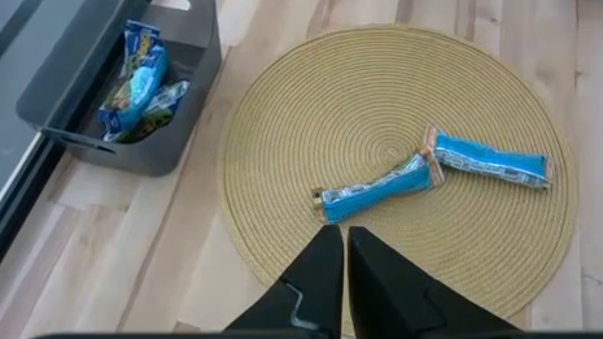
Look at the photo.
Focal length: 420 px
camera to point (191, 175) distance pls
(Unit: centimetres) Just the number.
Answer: 43.6
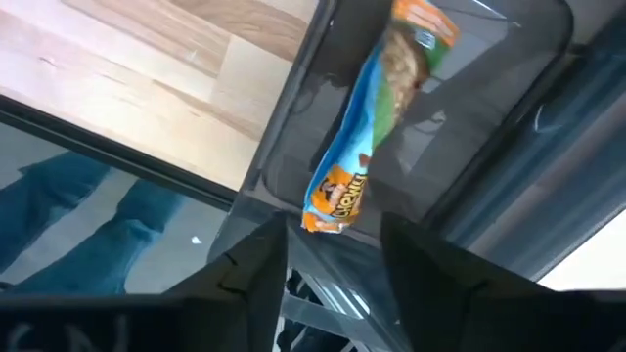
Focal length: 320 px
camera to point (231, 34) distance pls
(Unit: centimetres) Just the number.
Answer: 17.1
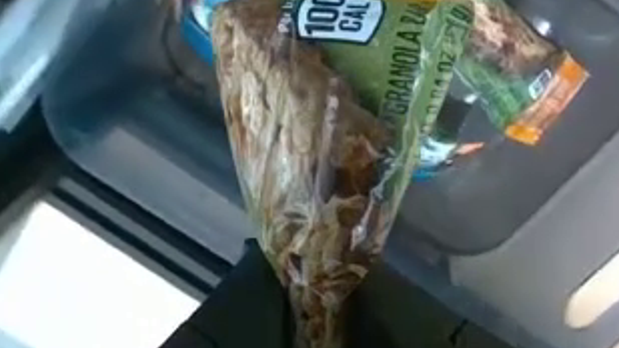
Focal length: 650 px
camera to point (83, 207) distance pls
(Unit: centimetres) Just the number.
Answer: 28.4
